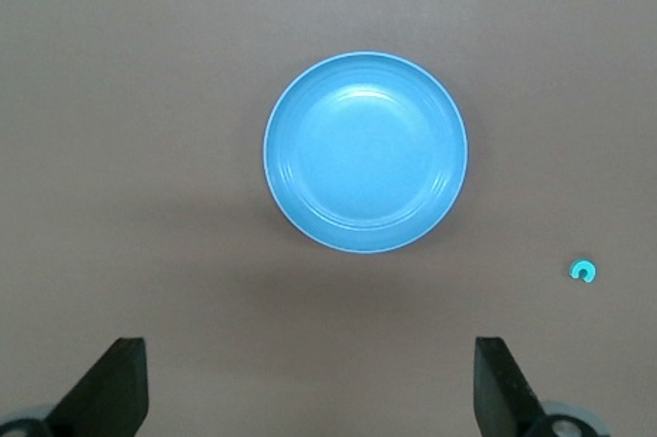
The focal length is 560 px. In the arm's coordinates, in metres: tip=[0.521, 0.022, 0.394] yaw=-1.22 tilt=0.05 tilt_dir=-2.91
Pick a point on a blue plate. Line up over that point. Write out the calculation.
Blue plate: at (367, 152)
Where the gripper would land: (339, 148)
Offset right in the image ≈ 0.028 m
Offset up in the image ≈ -0.005 m
Image right, in the arm's axes = (cos(yaw), sin(yaw)) = (cos(-1.22), sin(-1.22)) = (0.344, -0.939)
Image up, in the arm's axes = (-sin(yaw), cos(yaw)) = (0.939, 0.344)
Move = offset right × image right + offset up × image up = 0.028 × (0.344, -0.939) + (-0.005) × (0.939, 0.344) = (0.005, -0.028) m
Target = tip + move = (0.521, 0.022) + (0.005, -0.028) = (0.526, -0.006) m
Distance to move = √(0.005² + (-0.028)²) = 0.028 m
Lined up before moving (within 0.02 m)? 0.028 ≥ 0.02, so no
